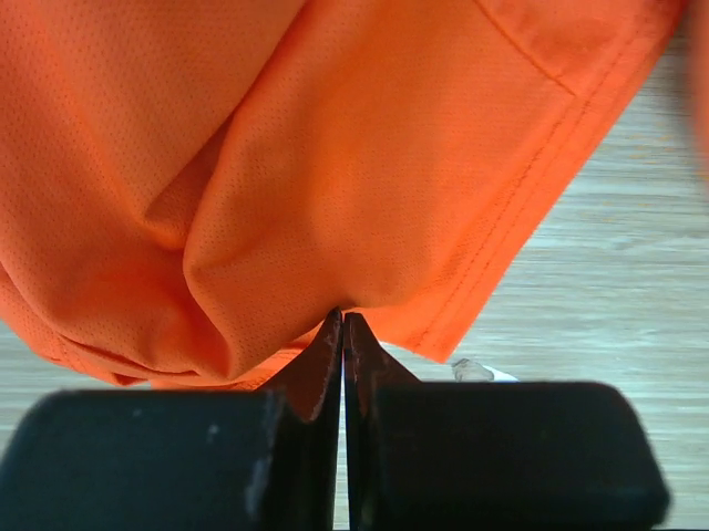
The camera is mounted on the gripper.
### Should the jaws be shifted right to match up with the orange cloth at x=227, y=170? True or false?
False.

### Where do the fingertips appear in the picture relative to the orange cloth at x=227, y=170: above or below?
Below.

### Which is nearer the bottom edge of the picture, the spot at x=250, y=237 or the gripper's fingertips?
The gripper's fingertips.

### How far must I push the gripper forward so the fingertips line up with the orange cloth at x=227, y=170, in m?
0.009

